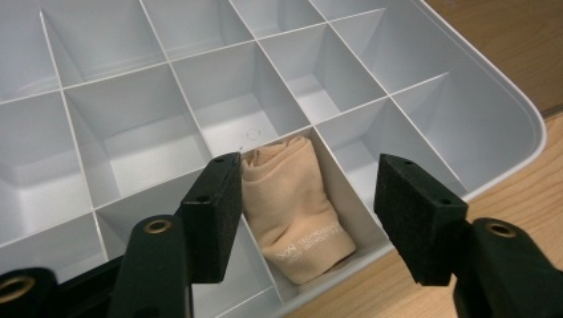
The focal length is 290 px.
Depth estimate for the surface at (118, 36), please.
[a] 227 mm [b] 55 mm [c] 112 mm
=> [a]
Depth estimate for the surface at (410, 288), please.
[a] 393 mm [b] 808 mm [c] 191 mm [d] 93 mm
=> [c]
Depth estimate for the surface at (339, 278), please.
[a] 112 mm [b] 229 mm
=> [a]
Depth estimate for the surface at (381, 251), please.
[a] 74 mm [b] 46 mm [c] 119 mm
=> [c]
